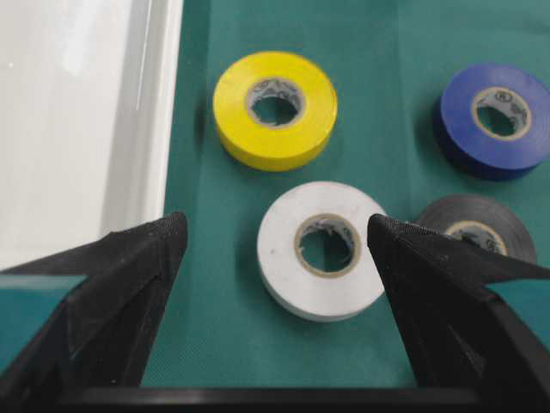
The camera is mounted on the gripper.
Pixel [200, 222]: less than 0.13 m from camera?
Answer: no
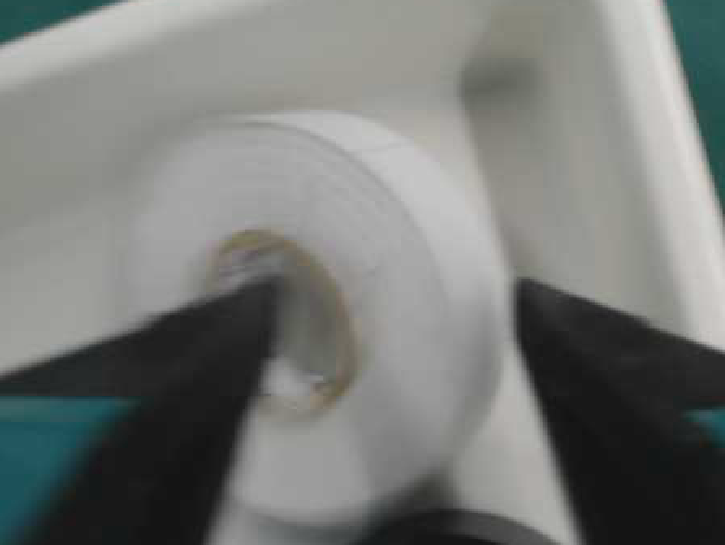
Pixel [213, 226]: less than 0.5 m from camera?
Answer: yes
